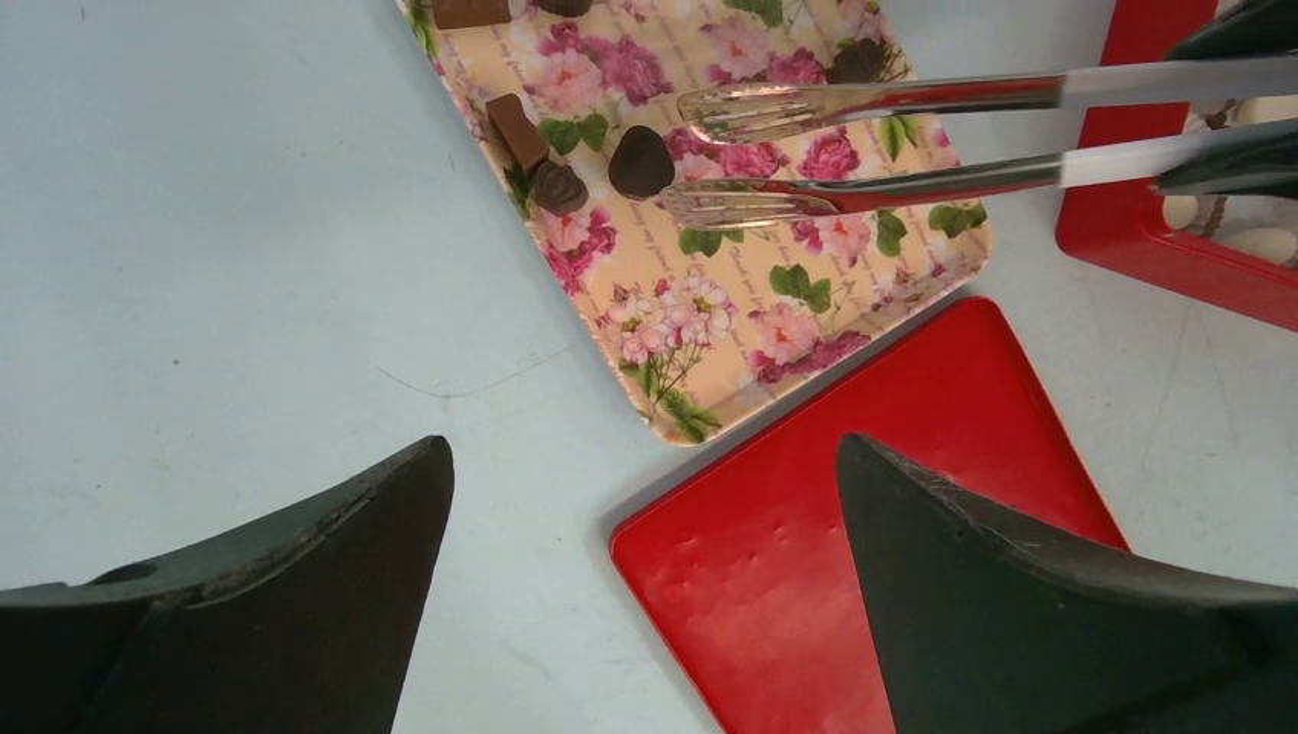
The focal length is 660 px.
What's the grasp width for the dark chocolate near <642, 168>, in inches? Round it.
1 inch
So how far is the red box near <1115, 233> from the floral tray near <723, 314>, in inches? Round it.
8 inches
